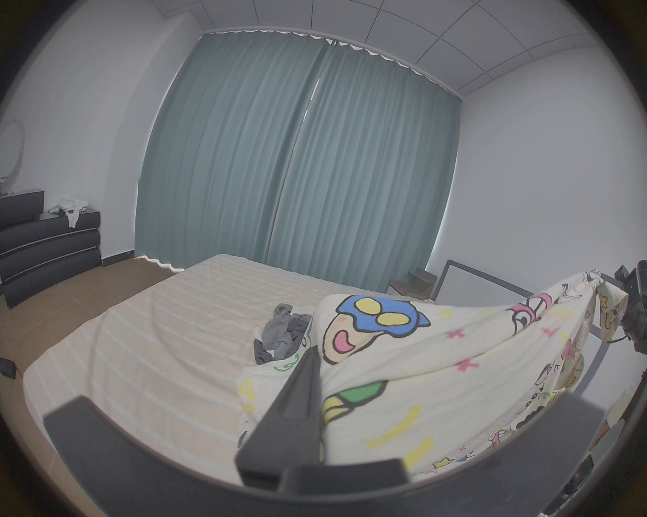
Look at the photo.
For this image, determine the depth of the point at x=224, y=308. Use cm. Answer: 67.0 cm.
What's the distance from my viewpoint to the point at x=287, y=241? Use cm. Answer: 157.4 cm.
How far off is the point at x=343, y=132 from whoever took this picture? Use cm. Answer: 138.1 cm.
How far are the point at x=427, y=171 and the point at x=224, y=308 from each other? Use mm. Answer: 2057 mm.
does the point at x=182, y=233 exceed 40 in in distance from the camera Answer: Yes.
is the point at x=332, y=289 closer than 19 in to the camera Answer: No.
